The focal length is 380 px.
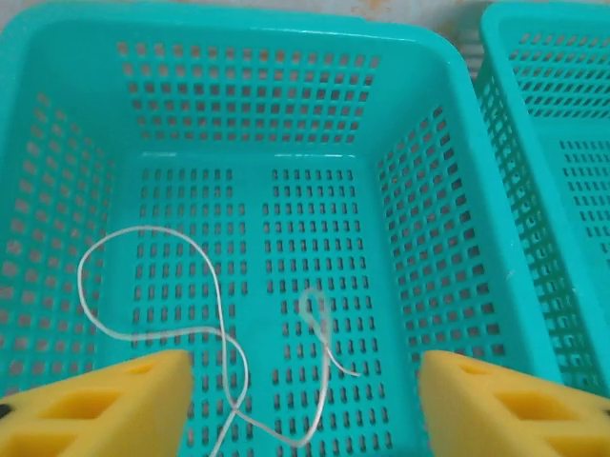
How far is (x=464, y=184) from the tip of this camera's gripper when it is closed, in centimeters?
16.6

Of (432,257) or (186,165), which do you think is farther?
(186,165)

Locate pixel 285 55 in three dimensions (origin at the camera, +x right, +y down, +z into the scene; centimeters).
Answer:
(-1.0, -11.1, 23.8)

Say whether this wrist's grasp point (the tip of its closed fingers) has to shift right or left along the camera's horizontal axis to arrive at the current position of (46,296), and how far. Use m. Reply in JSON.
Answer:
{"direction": "left", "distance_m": 0.130}

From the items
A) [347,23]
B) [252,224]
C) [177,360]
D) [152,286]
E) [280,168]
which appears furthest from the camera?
[280,168]

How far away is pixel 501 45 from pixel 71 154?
0.931 feet

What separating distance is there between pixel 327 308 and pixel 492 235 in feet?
0.397

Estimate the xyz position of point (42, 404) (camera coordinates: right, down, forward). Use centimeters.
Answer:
(-4.6, 3.1, 6.6)

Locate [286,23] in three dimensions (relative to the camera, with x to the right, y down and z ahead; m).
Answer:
(-0.008, -0.125, 0.226)

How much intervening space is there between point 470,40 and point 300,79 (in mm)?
184

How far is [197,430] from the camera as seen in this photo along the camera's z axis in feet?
0.750

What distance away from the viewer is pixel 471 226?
0.210m

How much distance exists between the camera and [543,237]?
0.683 ft

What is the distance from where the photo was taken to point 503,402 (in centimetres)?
7.0

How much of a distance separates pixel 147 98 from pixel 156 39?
44 mm

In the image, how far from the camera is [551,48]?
11.61 inches

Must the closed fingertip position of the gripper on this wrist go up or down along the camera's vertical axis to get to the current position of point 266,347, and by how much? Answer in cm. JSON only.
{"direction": "down", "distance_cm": 4.5}

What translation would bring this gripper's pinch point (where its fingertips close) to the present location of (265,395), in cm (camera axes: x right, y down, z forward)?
(-2.4, 7.3, 14.8)

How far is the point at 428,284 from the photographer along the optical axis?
24.2 centimetres

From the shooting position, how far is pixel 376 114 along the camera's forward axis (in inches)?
10.93

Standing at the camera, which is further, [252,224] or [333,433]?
[252,224]

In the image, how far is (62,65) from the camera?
20.9 centimetres

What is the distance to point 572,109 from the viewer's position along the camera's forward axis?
0.354m

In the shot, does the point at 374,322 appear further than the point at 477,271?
Yes

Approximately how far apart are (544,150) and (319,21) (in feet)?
0.853

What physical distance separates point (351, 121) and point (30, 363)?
0.816 ft

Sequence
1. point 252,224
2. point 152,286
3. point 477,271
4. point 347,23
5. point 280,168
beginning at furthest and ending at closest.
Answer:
point 280,168 → point 252,224 → point 152,286 → point 347,23 → point 477,271
